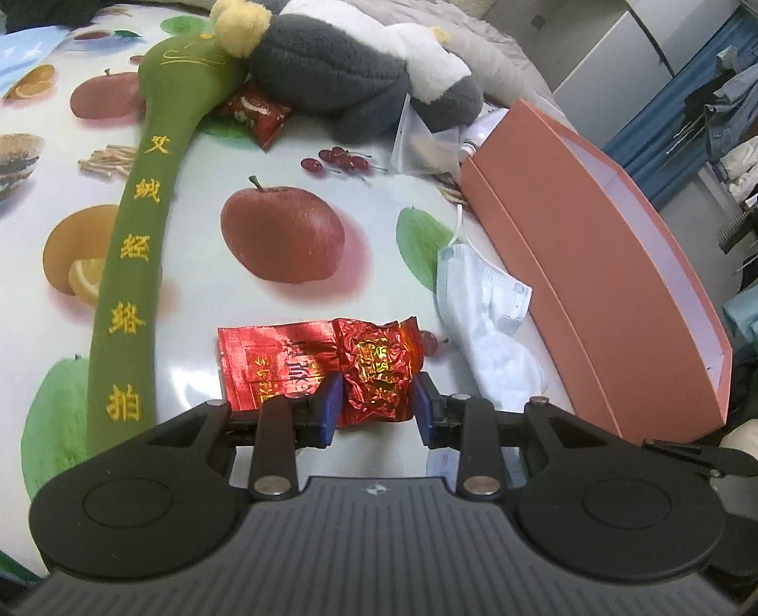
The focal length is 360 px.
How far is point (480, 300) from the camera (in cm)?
22.5
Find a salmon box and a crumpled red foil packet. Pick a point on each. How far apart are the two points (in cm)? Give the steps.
Salmon box: pixel (591, 265), depth ≈ 24.5 cm
Crumpled red foil packet: pixel (374, 370), depth ≈ 16.1 cm
Gap in the image plane ≈ 18.2 cm
Depth gap = 24.5 - 16.1 = 8.4 cm
Straight-line distance = sqrt(gap in the image plane^2 + depth gap^2) = sqrt(18.2^2 + 8.4^2) = 20.0 cm
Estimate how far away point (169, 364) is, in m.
0.14
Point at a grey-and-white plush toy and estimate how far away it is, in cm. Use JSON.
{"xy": [331, 62], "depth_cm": 23.0}
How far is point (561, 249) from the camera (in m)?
0.27
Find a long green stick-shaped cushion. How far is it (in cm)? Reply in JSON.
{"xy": [138, 247], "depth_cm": 13.7}
